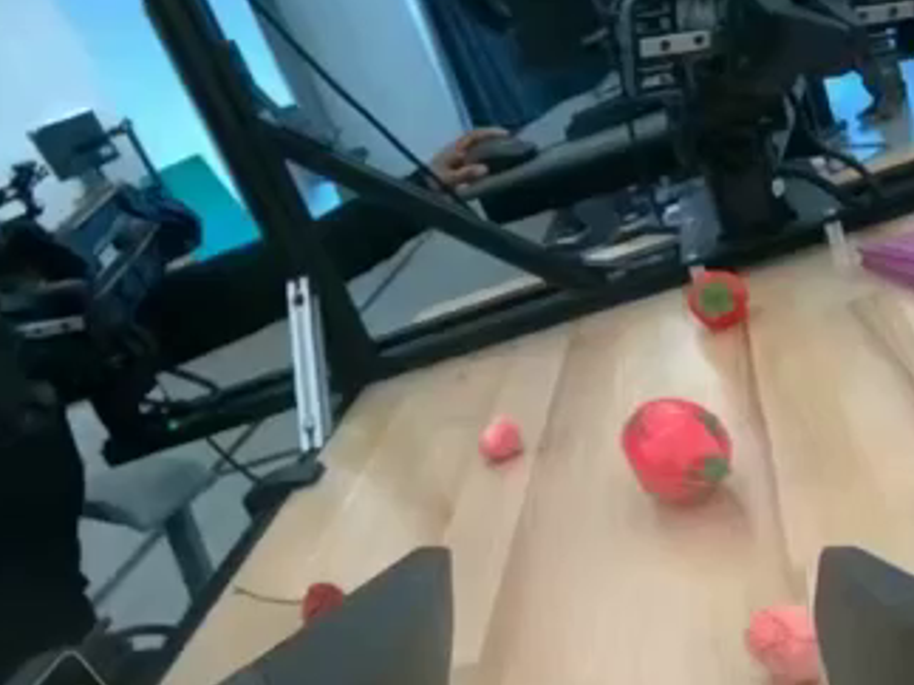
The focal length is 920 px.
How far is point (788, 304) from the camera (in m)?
0.623
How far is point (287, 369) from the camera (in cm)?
88.3
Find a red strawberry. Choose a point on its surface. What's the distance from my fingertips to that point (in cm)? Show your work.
Where the fingertips would meet: pixel (652, 571), depth ≈ 10.9 cm
Red strawberry: pixel (672, 440), depth ≈ 43.0 cm
Forward = object depth − fingertip depth = 43.0 − 10.9 = 32.1 cm
Right of the fingertips ≈ 4.0 cm
Down from the fingertips ≈ -0.7 cm
Distance = √(forward² + right² + down²) = √(32.1² + 4.0² + (-0.7)²) = 32.4 cm
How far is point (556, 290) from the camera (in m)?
0.787
